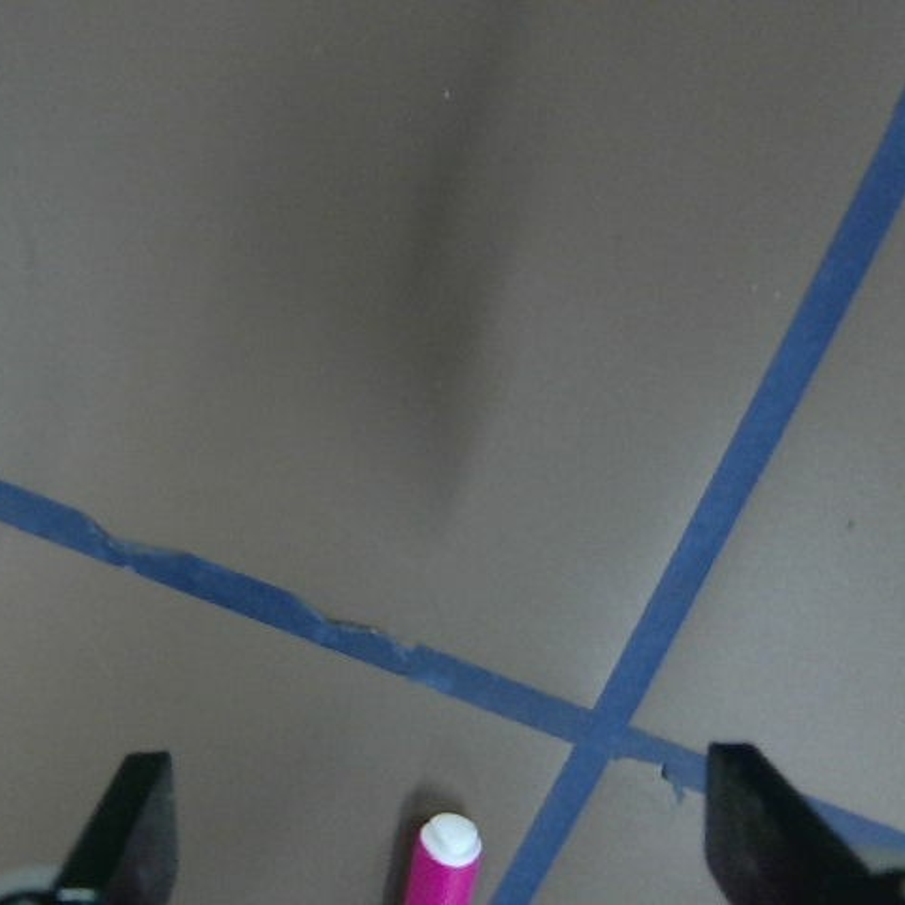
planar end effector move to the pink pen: right by 0.7 centimeters and down by 4.2 centimeters
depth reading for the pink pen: 21.2 centimeters
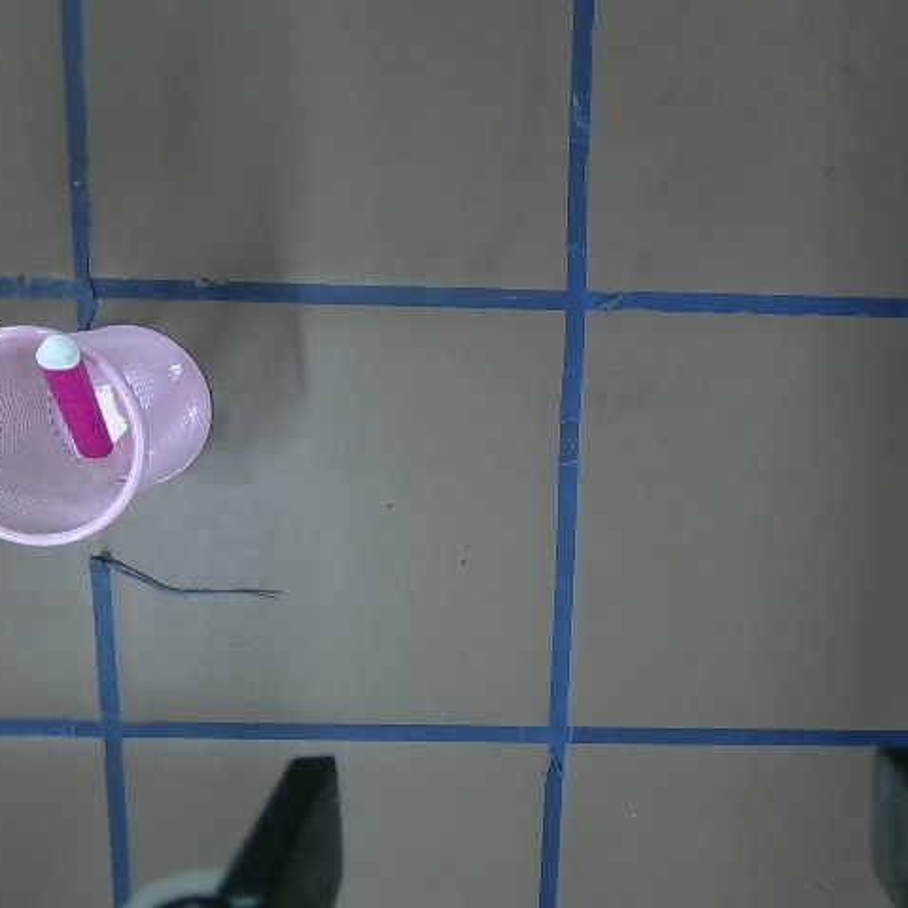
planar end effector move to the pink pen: left by 19.4 centimeters and up by 7.9 centimeters
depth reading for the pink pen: 33.2 centimeters
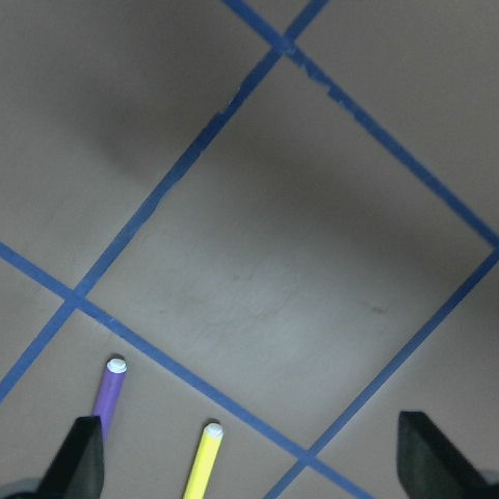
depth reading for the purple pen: 34.7 centimeters
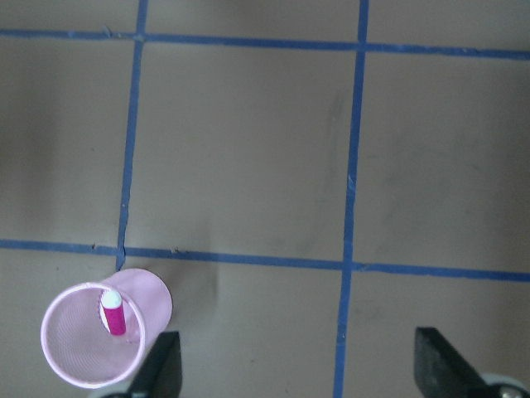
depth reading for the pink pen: 30.5 centimeters
